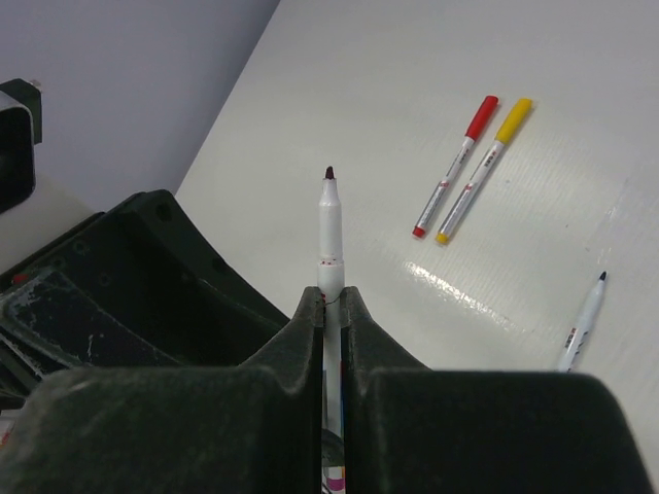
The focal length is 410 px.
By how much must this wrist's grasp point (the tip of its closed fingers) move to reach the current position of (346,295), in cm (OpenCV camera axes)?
(0.4, -0.2, -1.9)

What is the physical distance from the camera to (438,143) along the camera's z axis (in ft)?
1.271

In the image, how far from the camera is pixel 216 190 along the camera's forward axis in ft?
1.898

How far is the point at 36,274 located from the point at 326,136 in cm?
38.8

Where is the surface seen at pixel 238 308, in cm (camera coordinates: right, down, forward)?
(-4.1, 2.3, 16.8)

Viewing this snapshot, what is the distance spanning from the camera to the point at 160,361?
0.143 meters

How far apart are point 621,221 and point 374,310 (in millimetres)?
207

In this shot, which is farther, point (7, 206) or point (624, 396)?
point (624, 396)

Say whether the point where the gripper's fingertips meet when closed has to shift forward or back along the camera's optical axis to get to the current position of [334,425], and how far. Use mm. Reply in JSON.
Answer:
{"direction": "back", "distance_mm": 23}

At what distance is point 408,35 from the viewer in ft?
1.462

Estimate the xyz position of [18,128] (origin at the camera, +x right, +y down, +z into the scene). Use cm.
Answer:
(-10.3, -4.0, 12.9)

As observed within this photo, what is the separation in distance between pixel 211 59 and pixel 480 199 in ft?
1.586

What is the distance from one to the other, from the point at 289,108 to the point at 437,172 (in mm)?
245

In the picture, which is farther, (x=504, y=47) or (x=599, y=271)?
(x=504, y=47)

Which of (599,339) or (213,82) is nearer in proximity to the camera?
(599,339)

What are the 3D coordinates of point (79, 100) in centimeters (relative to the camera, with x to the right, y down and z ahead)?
(-33.8, -20.1, 52.6)

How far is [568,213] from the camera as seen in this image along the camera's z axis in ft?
1.003

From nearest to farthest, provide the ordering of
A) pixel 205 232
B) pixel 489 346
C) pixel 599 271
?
pixel 599 271
pixel 489 346
pixel 205 232

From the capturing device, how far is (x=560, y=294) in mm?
294

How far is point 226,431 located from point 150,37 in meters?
0.650

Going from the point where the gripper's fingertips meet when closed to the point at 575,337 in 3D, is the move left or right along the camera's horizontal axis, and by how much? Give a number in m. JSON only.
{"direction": "right", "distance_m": 0.166}

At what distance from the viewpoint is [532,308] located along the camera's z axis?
30.3 cm

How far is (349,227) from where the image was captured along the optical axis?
0.423m

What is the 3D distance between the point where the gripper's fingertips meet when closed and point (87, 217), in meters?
0.106

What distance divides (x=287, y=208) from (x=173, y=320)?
0.323 meters

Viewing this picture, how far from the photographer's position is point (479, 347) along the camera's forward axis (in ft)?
1.041

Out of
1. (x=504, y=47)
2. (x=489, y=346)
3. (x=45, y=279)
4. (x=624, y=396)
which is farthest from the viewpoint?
(x=504, y=47)
